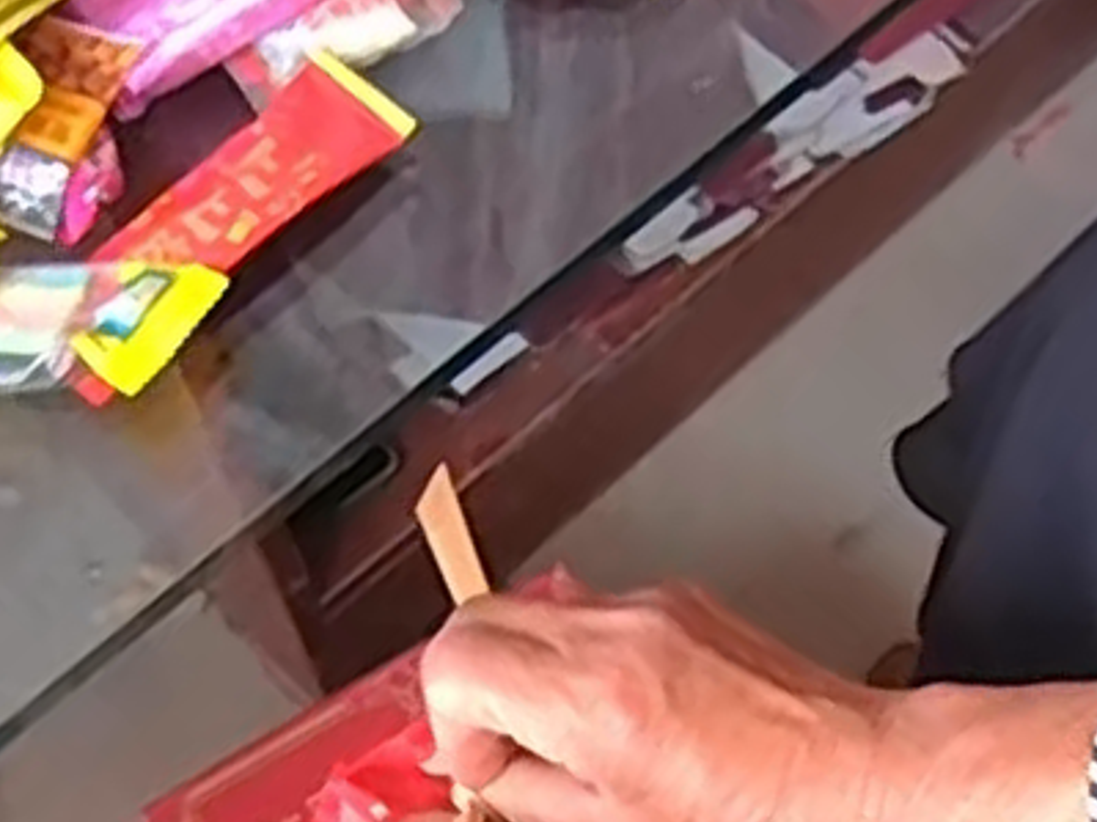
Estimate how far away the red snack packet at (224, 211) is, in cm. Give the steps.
Endpoints: (77, 387), (388, 96)
Real span ≈ 10.5 cm
Apparent span = sqrt((388 - 77)^2 + (387 - 96)^2) = 426 px
Focal length ≈ 1630 px
Distance from the camera = focal length * real span / apparent span = 1630 * 10.5 / 426 = 40.2 cm
